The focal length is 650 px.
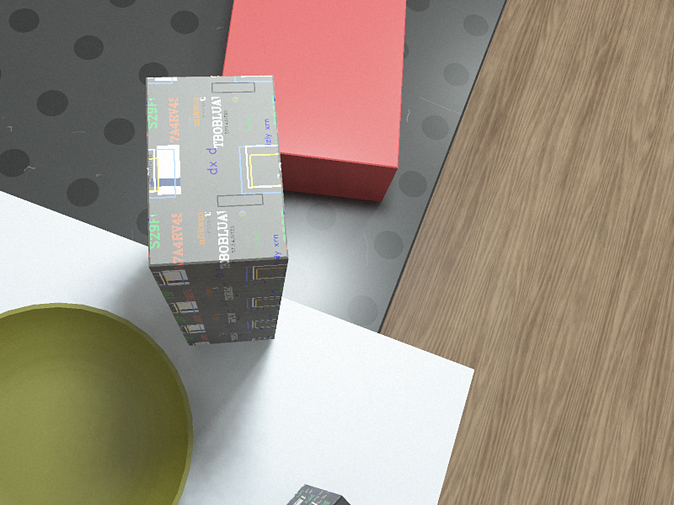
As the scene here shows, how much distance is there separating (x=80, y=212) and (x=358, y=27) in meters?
0.24

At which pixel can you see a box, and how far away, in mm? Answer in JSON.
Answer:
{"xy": [216, 204], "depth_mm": 282}

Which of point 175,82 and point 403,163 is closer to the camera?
point 175,82

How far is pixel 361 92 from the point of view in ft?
1.50

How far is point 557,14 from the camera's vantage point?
163.4 cm

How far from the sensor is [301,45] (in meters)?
0.46

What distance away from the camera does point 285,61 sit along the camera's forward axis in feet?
1.50

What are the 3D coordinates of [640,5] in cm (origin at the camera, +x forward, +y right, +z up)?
(167.7, 78.2, 63.7)

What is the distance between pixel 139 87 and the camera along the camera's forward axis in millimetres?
504

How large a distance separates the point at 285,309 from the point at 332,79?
0.17 m

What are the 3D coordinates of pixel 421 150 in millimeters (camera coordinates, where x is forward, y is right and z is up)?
(517, 67, 81)

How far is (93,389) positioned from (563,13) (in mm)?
1575

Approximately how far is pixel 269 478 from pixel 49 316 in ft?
0.57

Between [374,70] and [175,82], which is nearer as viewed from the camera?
[175,82]

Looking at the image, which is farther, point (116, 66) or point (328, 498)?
point (116, 66)

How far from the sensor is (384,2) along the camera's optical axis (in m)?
0.48

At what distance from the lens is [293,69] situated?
0.46m

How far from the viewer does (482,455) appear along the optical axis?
1270 millimetres
